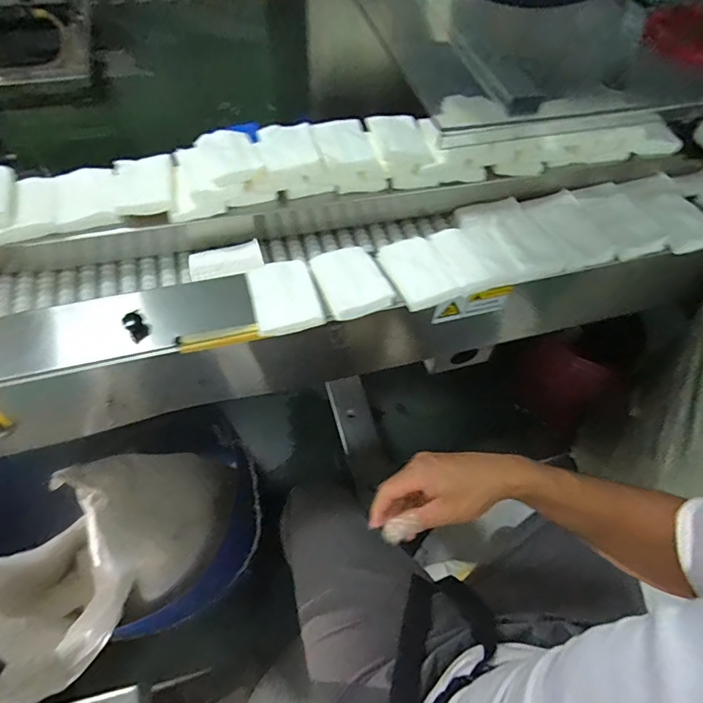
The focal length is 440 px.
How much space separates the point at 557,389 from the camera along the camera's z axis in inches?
46.03

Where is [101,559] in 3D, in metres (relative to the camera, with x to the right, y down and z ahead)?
(-0.344, 0.287, 0.607)

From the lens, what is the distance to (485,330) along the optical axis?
3.816 feet

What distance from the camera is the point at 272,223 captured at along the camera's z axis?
0.71 metres

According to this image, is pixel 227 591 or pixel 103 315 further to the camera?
pixel 227 591

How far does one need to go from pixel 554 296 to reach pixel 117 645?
1223 millimetres

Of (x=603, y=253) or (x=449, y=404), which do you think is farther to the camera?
(x=449, y=404)

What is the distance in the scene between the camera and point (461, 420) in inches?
54.63

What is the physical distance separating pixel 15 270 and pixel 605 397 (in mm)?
1228

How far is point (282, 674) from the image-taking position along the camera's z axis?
102.3 cm

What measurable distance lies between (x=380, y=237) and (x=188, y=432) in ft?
1.97

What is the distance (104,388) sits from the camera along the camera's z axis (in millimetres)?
836

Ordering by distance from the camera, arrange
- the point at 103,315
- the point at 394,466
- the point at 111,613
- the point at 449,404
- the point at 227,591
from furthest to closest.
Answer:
the point at 449,404 > the point at 394,466 > the point at 227,591 > the point at 111,613 > the point at 103,315

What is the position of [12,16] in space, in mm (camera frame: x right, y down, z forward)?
(-1509, -1494, 1960)

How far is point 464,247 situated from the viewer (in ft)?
1.88

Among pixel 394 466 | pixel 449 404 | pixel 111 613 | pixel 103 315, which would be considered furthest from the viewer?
pixel 449 404

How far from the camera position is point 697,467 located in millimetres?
868

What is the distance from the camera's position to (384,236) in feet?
2.29

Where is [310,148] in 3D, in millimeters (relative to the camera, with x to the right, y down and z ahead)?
(-57, -281, 610)

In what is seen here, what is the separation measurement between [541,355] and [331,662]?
0.86 m

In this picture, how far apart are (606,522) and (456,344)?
77.8cm

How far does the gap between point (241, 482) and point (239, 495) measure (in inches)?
1.13

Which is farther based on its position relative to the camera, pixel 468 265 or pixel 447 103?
pixel 447 103
